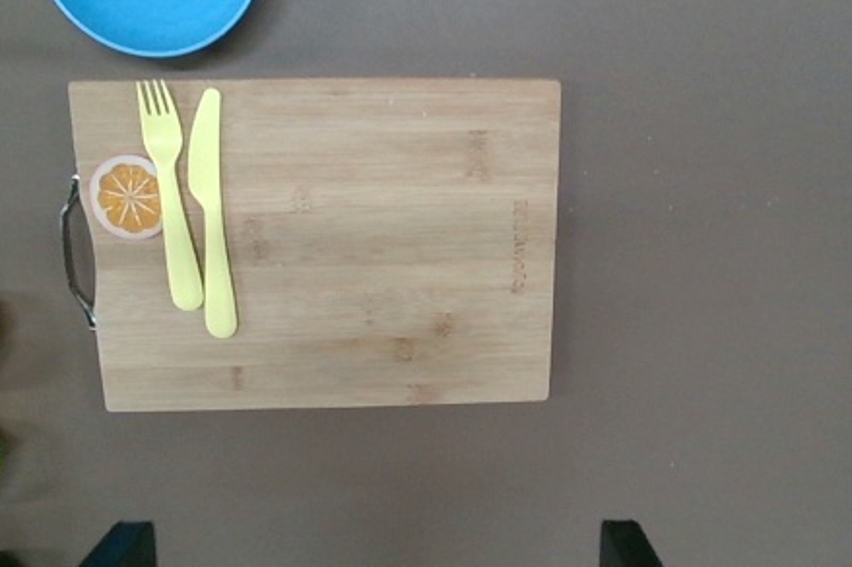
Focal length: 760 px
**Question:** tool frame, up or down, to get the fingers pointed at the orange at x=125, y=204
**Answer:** up

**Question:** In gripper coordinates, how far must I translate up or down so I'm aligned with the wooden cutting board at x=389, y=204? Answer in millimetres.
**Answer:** up by 64

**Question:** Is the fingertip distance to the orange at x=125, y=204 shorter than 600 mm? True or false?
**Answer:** True.

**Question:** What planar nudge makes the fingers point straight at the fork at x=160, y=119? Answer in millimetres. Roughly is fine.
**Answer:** left by 167 / up by 121

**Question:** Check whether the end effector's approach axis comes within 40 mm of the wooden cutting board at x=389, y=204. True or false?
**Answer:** False.

